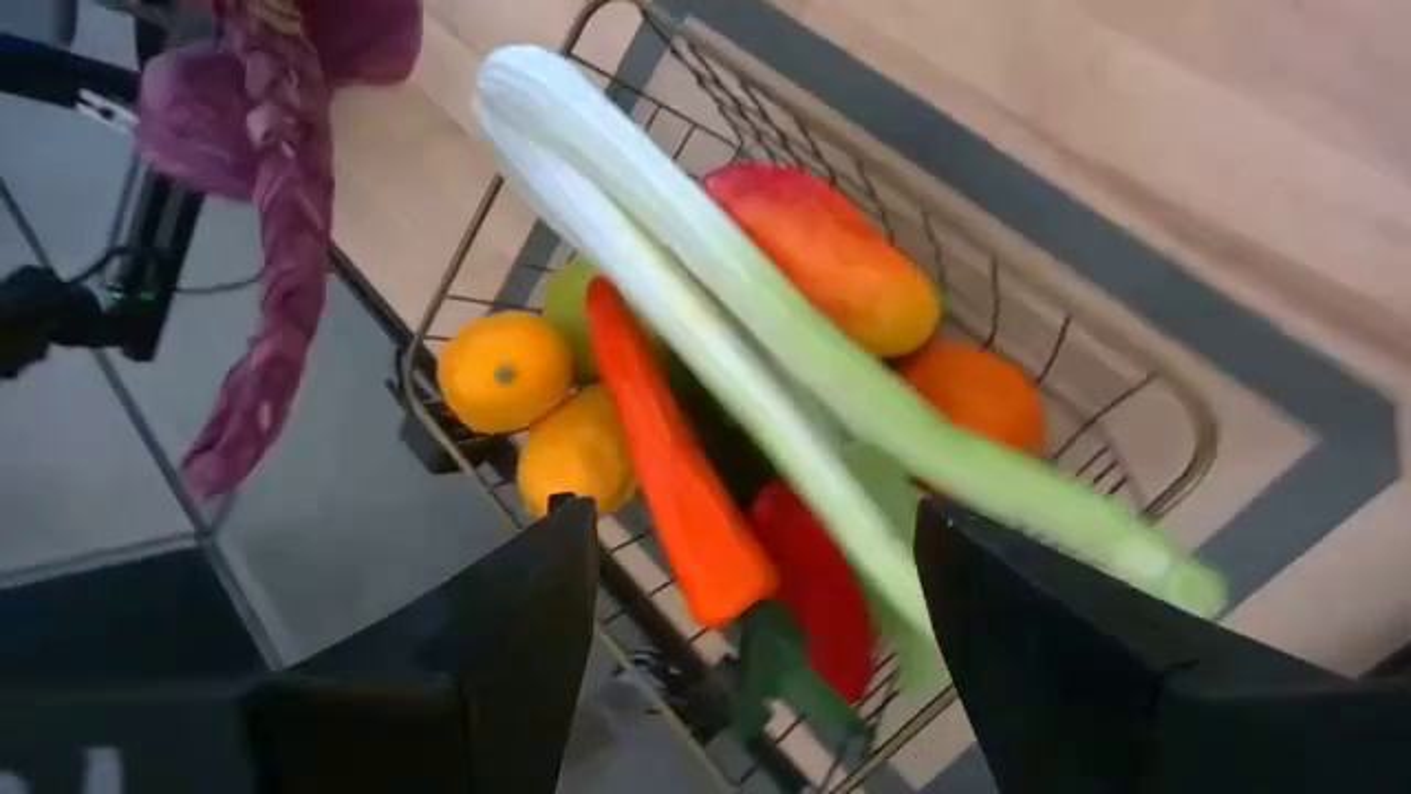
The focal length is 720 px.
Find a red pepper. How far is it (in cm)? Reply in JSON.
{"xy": [821, 594], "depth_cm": 28.2}
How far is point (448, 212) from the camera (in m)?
0.516
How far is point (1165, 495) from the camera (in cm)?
30.1
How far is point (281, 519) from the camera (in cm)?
209.1
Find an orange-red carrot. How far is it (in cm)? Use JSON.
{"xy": [728, 576], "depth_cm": 26.4}
